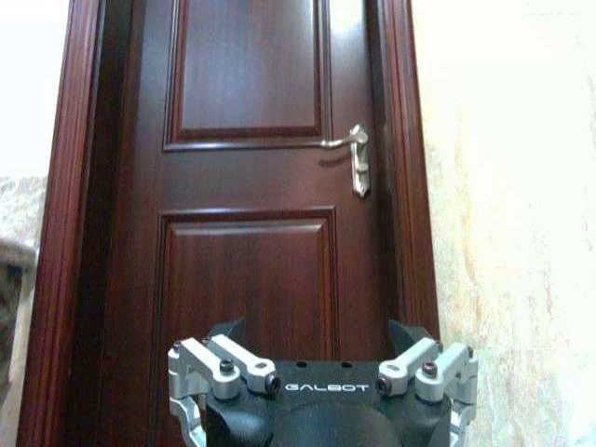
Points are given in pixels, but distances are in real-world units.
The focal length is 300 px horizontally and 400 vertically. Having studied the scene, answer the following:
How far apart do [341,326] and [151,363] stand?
0.453m

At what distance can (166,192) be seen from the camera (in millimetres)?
776

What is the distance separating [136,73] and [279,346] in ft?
2.202

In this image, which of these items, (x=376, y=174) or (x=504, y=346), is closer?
(x=504, y=346)

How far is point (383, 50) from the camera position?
0.763 metres

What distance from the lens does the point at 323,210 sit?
2.554 ft

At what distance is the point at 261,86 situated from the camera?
0.835 metres

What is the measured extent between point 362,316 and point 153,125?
0.656m

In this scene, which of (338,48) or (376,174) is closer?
(376,174)

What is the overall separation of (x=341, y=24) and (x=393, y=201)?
1.440ft

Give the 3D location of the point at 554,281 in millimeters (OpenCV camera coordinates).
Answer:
(544, 88, 655)

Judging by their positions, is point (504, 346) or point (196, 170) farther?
point (196, 170)

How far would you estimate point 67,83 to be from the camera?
686 millimetres

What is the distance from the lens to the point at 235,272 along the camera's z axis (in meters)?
0.751

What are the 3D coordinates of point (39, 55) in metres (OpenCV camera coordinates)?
(-0.679, -0.333, 0.786)

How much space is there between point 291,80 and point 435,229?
47.5cm

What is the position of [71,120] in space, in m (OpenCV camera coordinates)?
(-0.510, -0.177, 0.670)

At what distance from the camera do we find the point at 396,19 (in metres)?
0.747

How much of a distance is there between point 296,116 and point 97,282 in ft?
1.856

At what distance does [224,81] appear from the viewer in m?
0.835

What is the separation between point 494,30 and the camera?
75.5 centimetres
